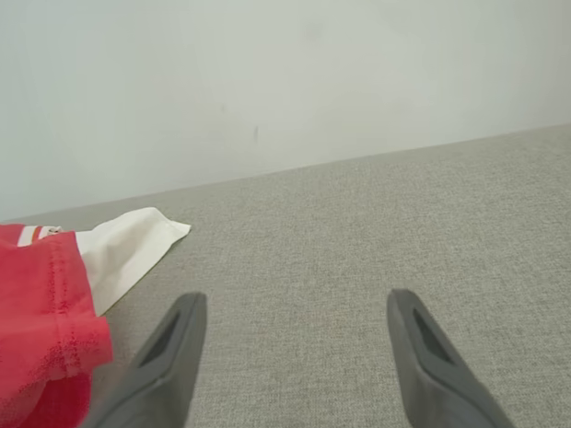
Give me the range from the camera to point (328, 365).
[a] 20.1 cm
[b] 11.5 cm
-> [a] 20.1 cm
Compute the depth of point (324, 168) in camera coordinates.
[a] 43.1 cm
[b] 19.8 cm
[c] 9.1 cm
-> [a] 43.1 cm
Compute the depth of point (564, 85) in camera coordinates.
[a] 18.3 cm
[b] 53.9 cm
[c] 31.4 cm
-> [b] 53.9 cm
